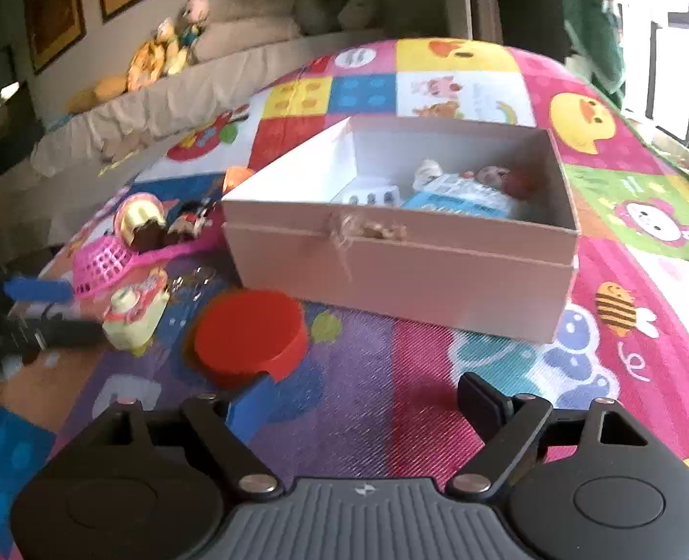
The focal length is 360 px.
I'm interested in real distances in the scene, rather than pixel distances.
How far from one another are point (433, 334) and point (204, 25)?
1.633 m

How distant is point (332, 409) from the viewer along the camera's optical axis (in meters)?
0.160

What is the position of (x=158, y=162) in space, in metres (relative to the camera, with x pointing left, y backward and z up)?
(0.292, -0.492, 0.185)

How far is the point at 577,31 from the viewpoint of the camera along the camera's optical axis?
3.020 ft

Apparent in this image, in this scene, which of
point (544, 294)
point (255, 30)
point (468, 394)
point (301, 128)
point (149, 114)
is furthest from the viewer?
point (149, 114)

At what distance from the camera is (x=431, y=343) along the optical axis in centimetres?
18.3

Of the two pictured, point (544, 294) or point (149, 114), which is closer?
point (544, 294)

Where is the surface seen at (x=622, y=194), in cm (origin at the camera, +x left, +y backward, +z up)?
(-32.5, -32.4, 10.5)

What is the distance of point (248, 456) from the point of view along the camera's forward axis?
63 mm

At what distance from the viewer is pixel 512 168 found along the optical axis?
0.292 m

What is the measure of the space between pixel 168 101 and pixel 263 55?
1.615 ft

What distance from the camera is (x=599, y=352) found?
155 millimetres

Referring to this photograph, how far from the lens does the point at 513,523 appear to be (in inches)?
1.64

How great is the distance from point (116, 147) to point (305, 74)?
1.219 metres

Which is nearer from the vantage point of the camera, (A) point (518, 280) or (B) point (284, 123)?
(A) point (518, 280)

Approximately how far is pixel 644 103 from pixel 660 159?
289.5cm

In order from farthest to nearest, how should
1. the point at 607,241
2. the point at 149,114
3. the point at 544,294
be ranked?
the point at 149,114 → the point at 607,241 → the point at 544,294

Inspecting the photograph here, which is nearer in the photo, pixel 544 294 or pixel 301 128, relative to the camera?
pixel 544 294

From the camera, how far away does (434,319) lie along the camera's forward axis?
18.8cm

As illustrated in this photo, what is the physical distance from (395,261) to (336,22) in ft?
4.223

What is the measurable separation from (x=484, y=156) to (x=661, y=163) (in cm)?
34.9

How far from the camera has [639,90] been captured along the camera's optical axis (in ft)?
6.371

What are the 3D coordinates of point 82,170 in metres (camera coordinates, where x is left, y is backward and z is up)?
(1.247, -1.324, 0.527)
